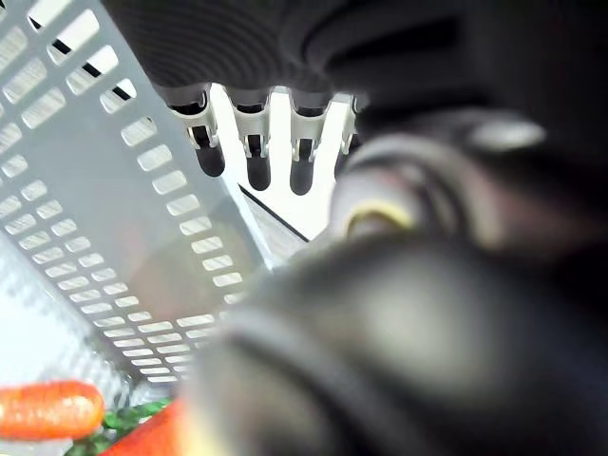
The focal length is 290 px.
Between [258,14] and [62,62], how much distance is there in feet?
0.383

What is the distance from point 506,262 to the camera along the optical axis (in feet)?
0.241

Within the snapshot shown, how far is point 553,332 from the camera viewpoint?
65 millimetres

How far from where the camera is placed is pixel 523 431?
6.4 centimetres

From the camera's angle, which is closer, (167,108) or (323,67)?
(323,67)

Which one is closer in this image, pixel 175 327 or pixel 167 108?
pixel 167 108

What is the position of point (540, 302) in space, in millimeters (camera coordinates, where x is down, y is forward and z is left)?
(15, 68, -54)

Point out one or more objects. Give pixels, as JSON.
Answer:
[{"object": "basket wall", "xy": [113, 218]}, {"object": "carrot", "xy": [47, 408]}]

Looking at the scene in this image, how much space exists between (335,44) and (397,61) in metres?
0.015

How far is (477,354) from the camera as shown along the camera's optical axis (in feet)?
0.230

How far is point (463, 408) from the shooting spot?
7.1cm

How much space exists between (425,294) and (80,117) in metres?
0.174

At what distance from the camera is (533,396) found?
0.210 ft

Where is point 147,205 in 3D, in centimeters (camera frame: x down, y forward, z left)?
(-1.9, 17.2, 9.7)

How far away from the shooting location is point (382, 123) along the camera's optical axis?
0.092 m

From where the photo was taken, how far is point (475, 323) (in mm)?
72

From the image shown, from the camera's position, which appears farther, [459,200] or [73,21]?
[73,21]

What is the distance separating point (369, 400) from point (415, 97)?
0.291 ft
